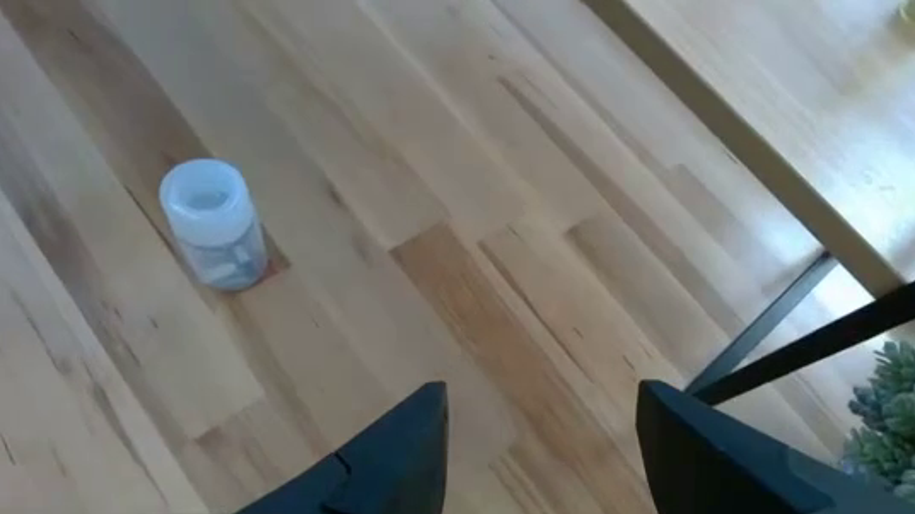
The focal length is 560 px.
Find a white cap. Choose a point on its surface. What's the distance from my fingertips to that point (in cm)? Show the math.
Where the fingertips would meet: at (553, 405), depth ≈ 10.9 cm
White cap: at (202, 193), depth ≈ 21.9 cm
Forward = object depth - fingertip depth = 21.9 - 10.9 = 11.0 cm
Right of the fingertips ≈ -12.9 cm
Down from the fingertips ≈ -6.5 cm
Distance = sqrt(forward^2 + right^2 + down^2) = sqrt(11.0^2 + (-12.9)^2 + (-6.5)^2) = 18.2 cm
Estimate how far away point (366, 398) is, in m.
0.26
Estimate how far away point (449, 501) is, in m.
0.25
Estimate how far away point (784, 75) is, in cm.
19.5
